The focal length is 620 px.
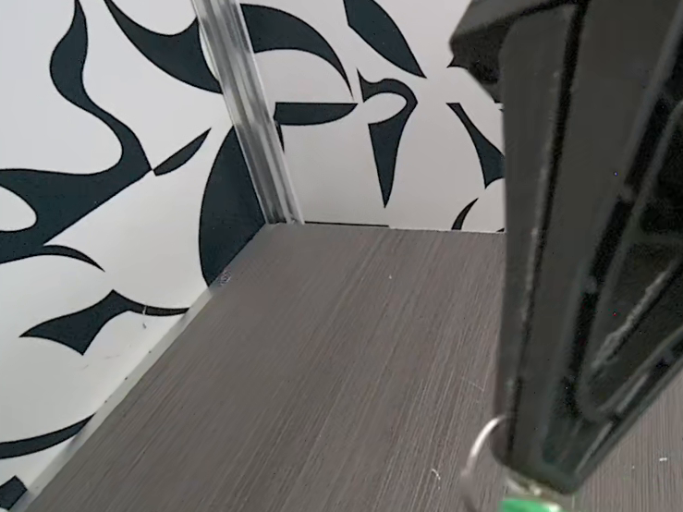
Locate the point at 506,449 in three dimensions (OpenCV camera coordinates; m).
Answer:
(0.027, 0.030, 0.098)

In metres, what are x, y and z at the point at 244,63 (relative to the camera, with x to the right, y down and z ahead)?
(-0.102, -0.214, 0.815)

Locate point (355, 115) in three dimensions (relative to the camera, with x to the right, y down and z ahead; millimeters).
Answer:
(26, -162, 803)

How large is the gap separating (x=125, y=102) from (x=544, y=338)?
0.667m

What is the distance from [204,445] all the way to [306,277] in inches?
8.97

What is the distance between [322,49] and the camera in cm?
77.4

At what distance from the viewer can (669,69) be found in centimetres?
8.7

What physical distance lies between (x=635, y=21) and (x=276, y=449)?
1.624 ft

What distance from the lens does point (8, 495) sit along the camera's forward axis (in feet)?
1.956

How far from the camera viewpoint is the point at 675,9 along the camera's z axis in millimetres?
84

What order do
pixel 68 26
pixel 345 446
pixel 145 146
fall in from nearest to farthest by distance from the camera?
pixel 345 446 → pixel 68 26 → pixel 145 146

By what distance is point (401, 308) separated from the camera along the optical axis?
65.2 centimetres

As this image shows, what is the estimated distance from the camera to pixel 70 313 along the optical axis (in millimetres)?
652

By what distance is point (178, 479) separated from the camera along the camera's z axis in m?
0.543

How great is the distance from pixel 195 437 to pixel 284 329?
137mm

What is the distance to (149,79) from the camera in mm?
732

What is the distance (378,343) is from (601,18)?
0.533 meters

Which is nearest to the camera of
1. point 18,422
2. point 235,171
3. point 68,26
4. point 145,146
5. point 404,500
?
point 404,500

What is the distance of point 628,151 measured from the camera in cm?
8.8

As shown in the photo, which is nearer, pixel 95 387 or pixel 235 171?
pixel 95 387

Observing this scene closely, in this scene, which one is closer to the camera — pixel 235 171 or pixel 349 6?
pixel 349 6

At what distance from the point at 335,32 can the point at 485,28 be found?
2.148 feet

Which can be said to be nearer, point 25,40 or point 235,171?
point 25,40
